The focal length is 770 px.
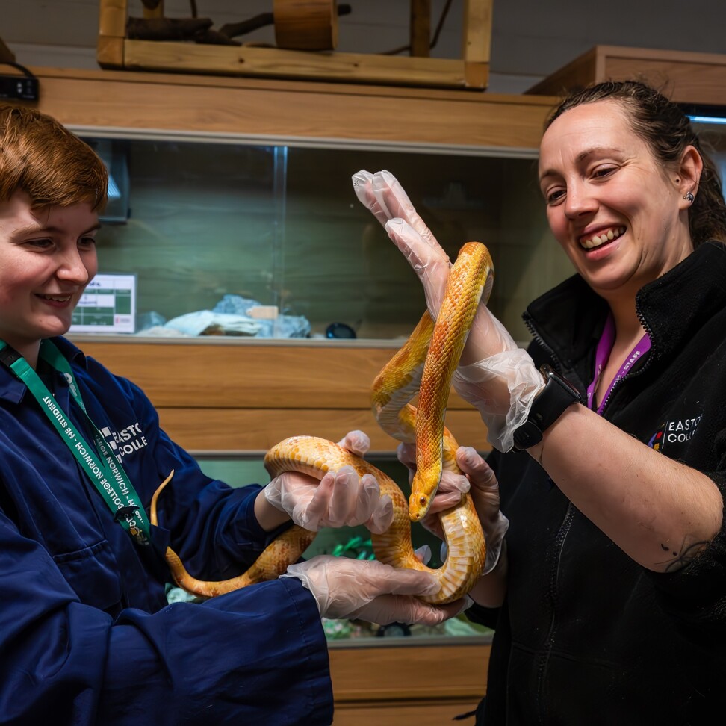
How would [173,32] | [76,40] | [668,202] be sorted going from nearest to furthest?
[668,202] → [173,32] → [76,40]

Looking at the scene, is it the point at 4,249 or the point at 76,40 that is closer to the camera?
the point at 4,249

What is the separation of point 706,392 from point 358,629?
1760mm

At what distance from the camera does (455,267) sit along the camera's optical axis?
3.34ft

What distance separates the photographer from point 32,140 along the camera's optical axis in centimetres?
108

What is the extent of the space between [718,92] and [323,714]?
2.39 metres

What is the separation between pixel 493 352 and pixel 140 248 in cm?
197

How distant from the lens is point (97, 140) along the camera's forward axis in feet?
8.09

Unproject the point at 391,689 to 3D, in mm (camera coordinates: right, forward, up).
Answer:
(89, 2445, -1037)

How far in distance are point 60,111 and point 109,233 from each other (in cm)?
44

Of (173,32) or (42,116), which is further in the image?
(173,32)

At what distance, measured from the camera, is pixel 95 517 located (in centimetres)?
109

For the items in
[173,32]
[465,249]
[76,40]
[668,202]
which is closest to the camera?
[465,249]

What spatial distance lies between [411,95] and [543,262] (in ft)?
2.60

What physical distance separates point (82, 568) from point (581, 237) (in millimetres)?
938

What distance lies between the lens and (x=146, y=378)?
243cm

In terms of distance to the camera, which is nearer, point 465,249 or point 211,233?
point 465,249

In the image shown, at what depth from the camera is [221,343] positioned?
2.46 metres

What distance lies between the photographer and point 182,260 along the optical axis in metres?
2.75

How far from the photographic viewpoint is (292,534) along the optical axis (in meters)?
1.30

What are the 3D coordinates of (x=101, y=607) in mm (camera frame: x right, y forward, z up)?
(-361, 1062, -337)

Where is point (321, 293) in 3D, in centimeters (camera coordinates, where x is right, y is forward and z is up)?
(-15, 281, 26)

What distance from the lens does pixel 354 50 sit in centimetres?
317
